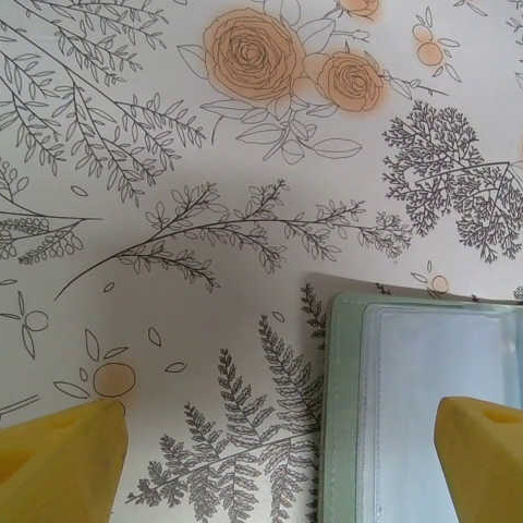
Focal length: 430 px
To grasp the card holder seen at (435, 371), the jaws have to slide right.
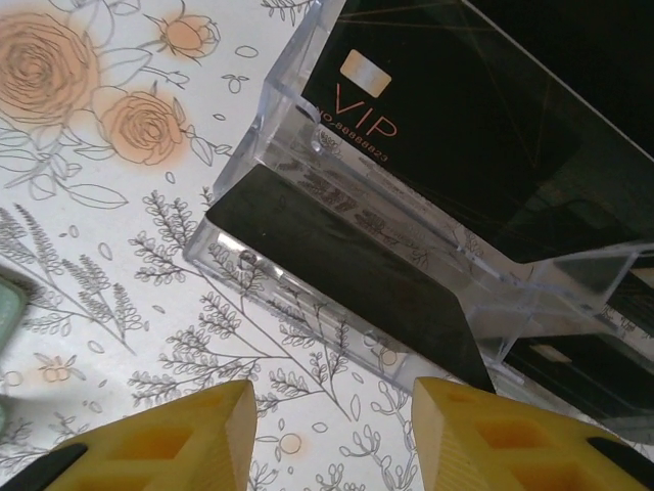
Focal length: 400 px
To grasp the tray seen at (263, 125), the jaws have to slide left.
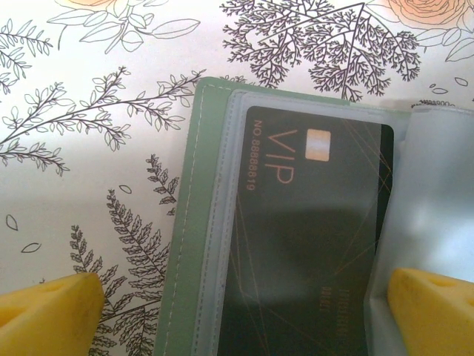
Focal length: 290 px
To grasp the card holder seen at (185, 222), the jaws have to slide left.
